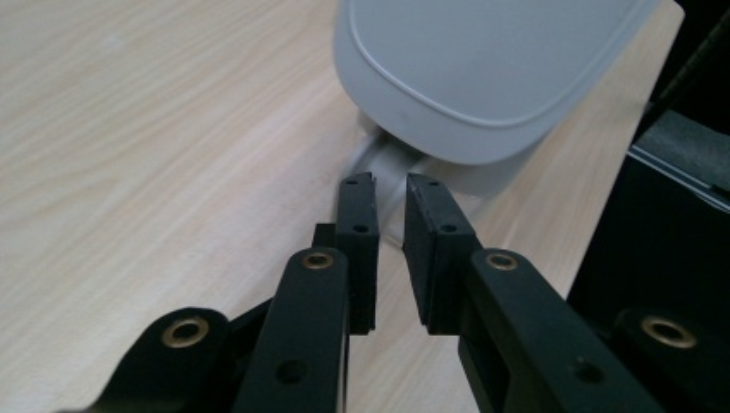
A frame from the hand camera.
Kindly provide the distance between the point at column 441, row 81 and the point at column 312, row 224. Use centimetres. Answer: My estimate is 11.0 centimetres.
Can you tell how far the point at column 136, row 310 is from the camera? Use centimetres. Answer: Estimated at 17.6 centimetres.
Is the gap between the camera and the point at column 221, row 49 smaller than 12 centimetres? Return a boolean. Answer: False
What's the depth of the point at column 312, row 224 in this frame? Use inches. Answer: The camera is 8.3 inches from the point at column 312, row 224.
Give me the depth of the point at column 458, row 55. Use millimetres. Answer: The depth is 132 millimetres.
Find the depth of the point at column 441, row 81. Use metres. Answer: 0.133 metres.
